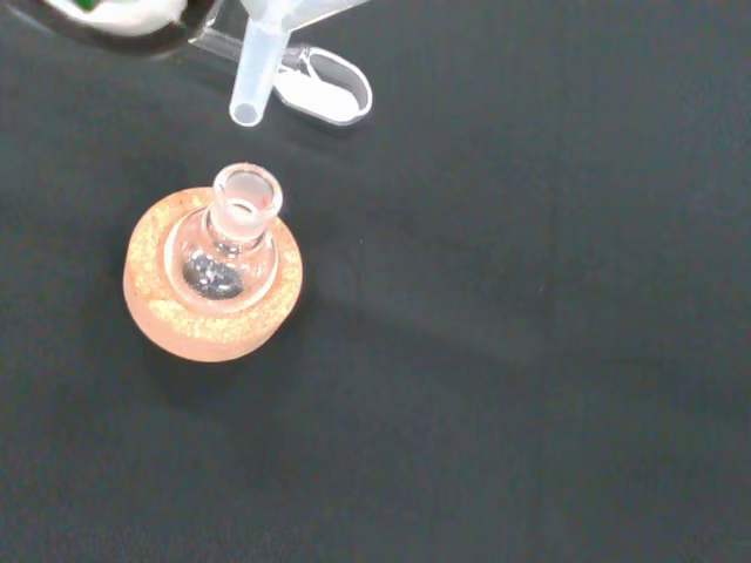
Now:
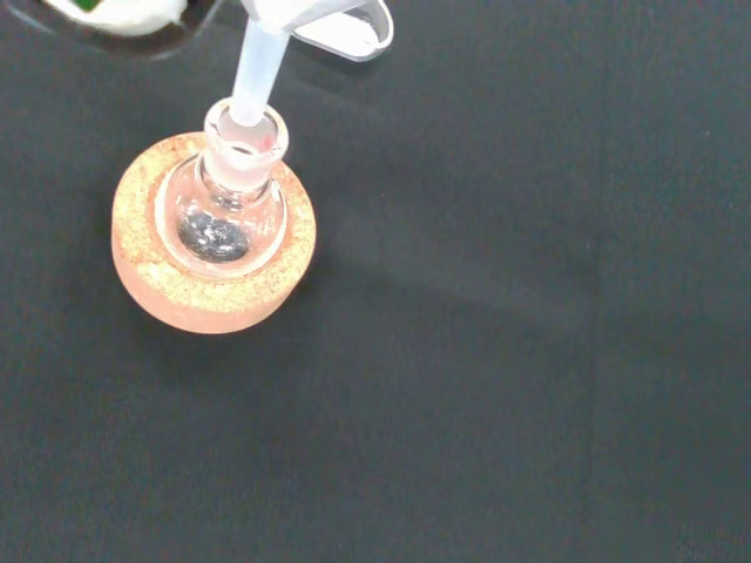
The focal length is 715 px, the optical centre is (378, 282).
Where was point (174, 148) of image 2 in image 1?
[181, 201]
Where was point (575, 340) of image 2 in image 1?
[530, 372]
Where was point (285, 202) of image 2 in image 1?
[276, 248]
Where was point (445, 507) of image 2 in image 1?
[412, 518]
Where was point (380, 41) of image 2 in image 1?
[360, 109]
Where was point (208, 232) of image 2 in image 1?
[208, 273]
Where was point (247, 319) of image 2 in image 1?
[241, 349]
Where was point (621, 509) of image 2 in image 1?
[569, 523]
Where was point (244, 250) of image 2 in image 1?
[240, 289]
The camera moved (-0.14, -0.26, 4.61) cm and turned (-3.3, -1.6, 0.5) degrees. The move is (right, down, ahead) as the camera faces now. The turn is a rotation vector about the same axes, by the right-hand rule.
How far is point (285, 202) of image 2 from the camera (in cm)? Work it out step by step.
Match in image 1: (276, 248)
Lens distortion: small
Without the rotation = (276, 248) rotated by (3.3, 1.6, -0.5) degrees = (295, 208)
Disparity in x = 295 - 285 = 10 px
Pixels from centre = 295 - 378 = -83 px
Depth = (focal length * move right - pixels from centre * move ahead) / disparity = (715 * (-0.14) - (-83) * 4.61) / 10 = (-100.1 - (-382.63)) / 10 = 282.53 / 10 = 28.3 cm
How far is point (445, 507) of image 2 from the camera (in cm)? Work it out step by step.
Match in image 1: (412, 518)
Lens distortion: small
Without the rotation = (412, 518) rotated by (3.3, 1.6, -0.5) degrees = (433, 473)
Disparity in y = 473 - 507 = -34 px
Pixels from centre = 473 - 282 = 191 px
Depth = (focal length * move down - pixels from centre * move ahead) / disparity = (715 * (-0.26) - 191 * 4.61) / (-34) = (-185.9 - 880.51) / (-34) = -1066.41 / (-34) = 31.4 cm
